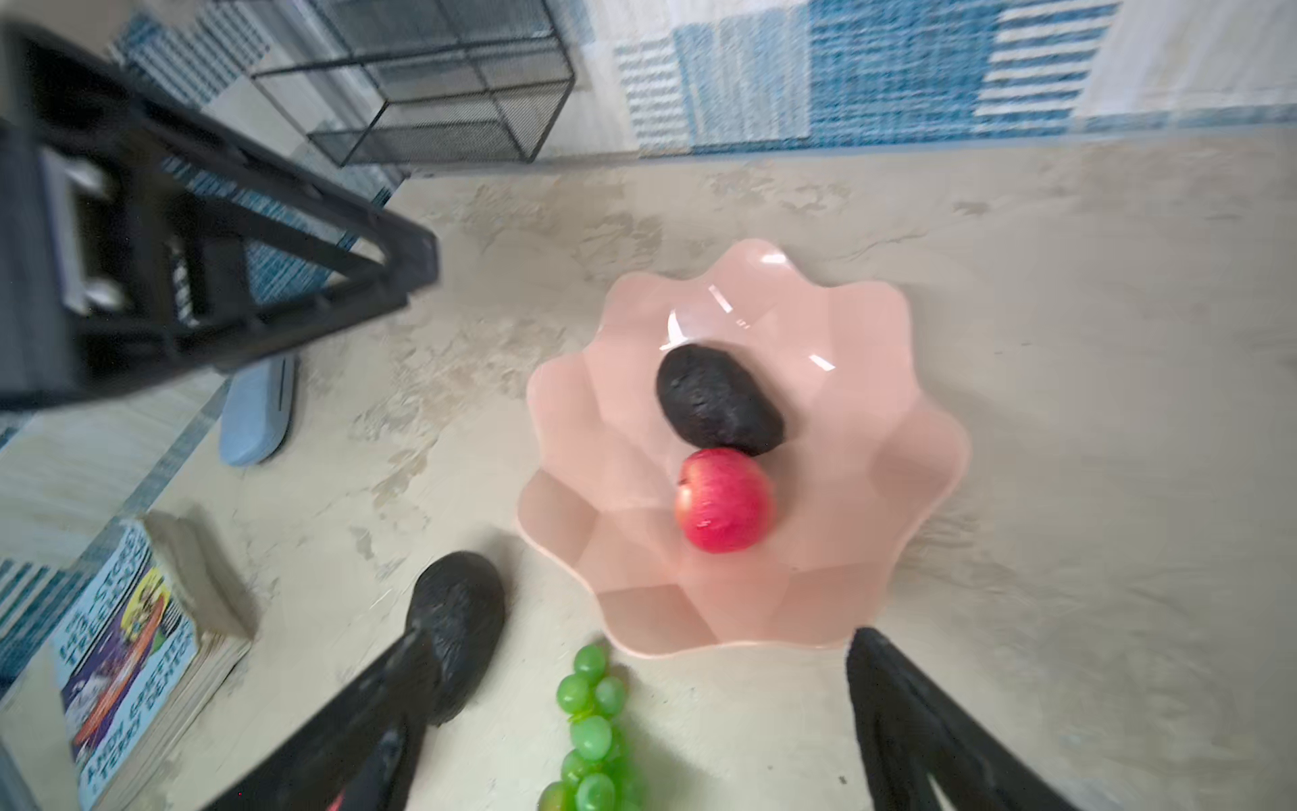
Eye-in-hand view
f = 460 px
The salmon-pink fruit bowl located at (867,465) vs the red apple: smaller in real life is the red apple.
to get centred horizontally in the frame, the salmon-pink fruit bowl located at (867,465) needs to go left.
